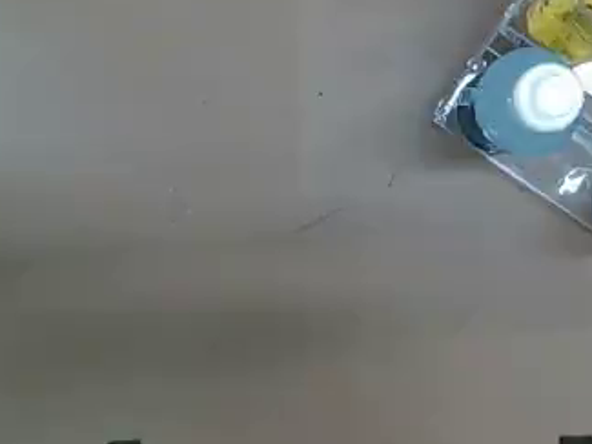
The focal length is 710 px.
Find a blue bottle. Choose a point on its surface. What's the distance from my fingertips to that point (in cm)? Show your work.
Where the fingertips would meet: pixel (359, 442), depth ≈ 15.6 cm
Blue bottle: pixel (518, 110), depth ≈ 41.1 cm
Forward = object depth - fingertip depth = 41.1 - 15.6 = 25.5 cm
Right of the fingertips ≈ 7.9 cm
Down from the fingertips ≈ -10.5 cm
Straight-line distance = √(forward² + right² + down²) = √(25.5² + 7.9² + (-10.5)²) = 28.7 cm
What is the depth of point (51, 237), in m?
0.629
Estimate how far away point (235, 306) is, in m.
0.637
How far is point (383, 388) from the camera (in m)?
0.645
